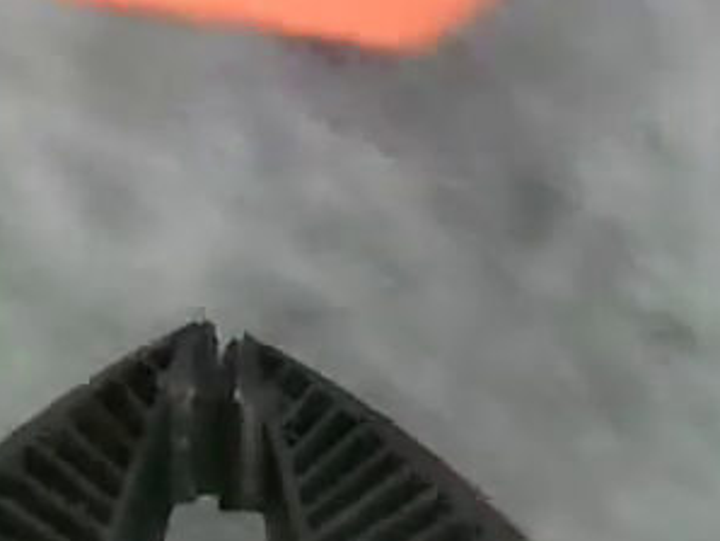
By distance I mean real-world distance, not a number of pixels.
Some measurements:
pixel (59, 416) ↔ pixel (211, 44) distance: 50 mm
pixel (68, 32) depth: 125 mm
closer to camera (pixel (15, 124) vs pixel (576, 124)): pixel (15, 124)
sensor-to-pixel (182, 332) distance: 131 mm
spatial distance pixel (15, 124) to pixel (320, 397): 47 mm
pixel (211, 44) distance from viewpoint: 133 mm
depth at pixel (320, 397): 119 mm
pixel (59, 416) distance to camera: 109 mm
